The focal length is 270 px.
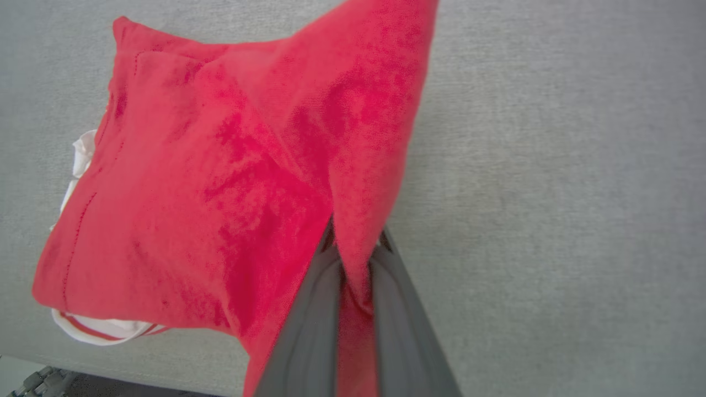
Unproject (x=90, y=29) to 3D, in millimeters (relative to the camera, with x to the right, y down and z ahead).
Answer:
(-206, -131, 199)

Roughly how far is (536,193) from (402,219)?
0.072 meters

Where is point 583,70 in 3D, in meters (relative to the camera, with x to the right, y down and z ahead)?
(0.135, -0.072, 0.149)

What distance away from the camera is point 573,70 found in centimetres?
15.0

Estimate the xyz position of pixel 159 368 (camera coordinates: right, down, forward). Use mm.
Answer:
(-121, 109, 162)

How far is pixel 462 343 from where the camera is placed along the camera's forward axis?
0.137 meters

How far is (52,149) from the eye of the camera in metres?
0.184

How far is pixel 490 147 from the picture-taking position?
0.148m

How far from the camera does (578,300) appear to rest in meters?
0.130

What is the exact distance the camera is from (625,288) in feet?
0.419

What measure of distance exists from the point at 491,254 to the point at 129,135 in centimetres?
22.3

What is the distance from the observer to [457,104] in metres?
0.154

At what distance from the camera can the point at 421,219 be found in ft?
0.488

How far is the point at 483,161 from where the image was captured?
0.147 metres

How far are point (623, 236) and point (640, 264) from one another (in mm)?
16

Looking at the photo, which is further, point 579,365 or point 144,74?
point 144,74

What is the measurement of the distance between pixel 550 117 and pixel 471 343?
5.12 inches

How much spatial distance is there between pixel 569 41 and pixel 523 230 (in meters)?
0.118

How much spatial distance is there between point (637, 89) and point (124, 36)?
0.329 metres

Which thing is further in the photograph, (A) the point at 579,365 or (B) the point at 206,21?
(B) the point at 206,21
